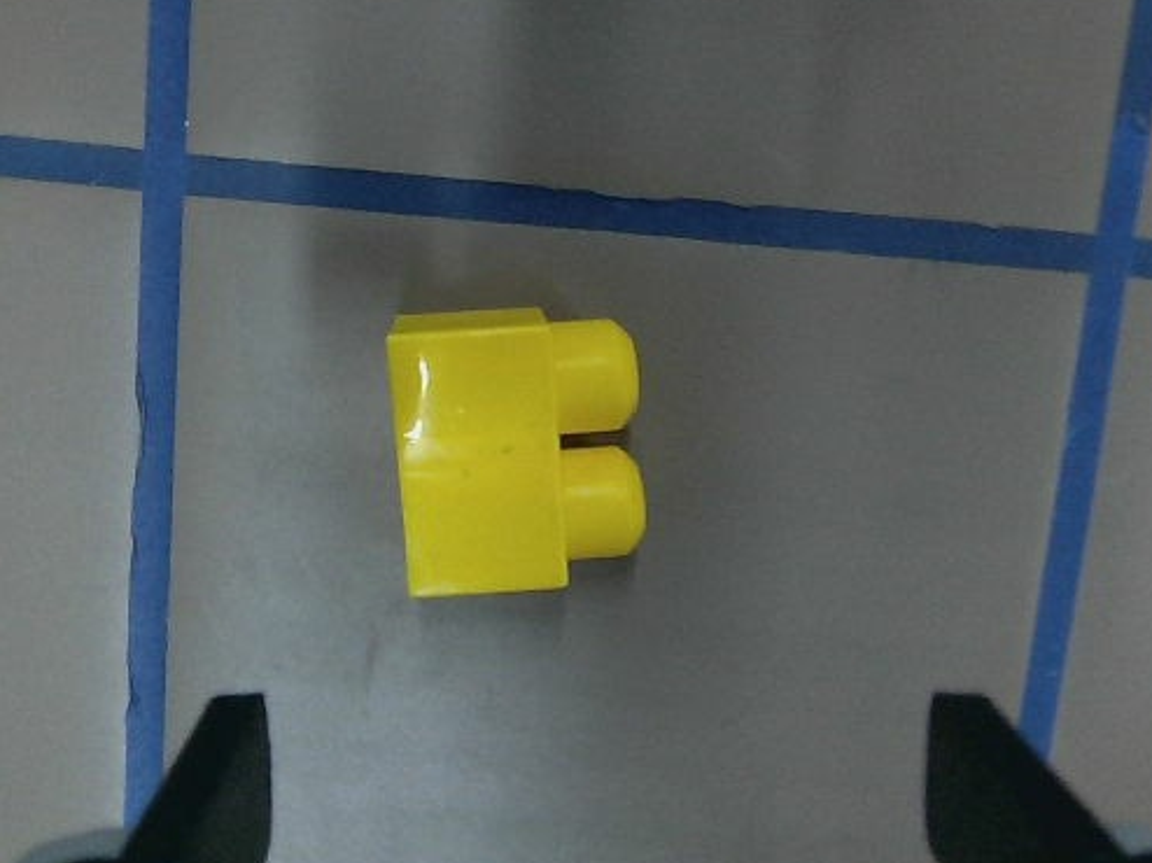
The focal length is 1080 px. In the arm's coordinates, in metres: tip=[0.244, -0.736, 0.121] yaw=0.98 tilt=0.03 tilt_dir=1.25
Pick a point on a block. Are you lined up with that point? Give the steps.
Block: at (504, 486)
Spot straight below the gripper: (566, 534)
Offset right in the image ≈ -0.014 m
Offset up in the image ≈ 0.012 m
Image right, in the arm's axes = (cos(yaw), sin(yaw)) = (cos(0.98), sin(0.98)) = (0.557, 0.830)
Image up, in the arm's axes = (-sin(yaw), cos(yaw)) = (-0.830, 0.557)
Move = offset right × image right + offset up × image up = -0.014 × (0.557, 0.830) + 0.012 × (-0.830, 0.557) = (-0.018, -0.005) m
New position = tip + move = (0.244, -0.736) + (-0.018, -0.005) = (0.226, -0.741) m
Distance to move = √((-0.018)² + (-0.005)²) = 0.019 m
Lined up (within 0.02 m)? 0.019 < 0.02, so yes
